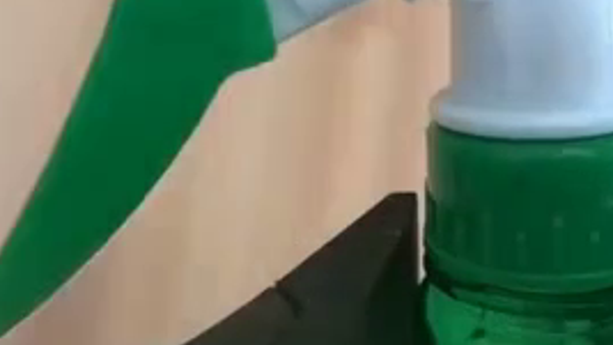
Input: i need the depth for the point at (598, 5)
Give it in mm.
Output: around 72 mm
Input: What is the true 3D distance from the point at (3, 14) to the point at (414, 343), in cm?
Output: around 29.4 cm
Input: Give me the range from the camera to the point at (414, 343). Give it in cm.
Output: around 9.5 cm
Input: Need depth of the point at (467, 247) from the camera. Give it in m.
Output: around 0.080 m
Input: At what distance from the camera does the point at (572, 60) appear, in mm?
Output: around 73 mm
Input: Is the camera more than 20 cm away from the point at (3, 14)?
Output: yes
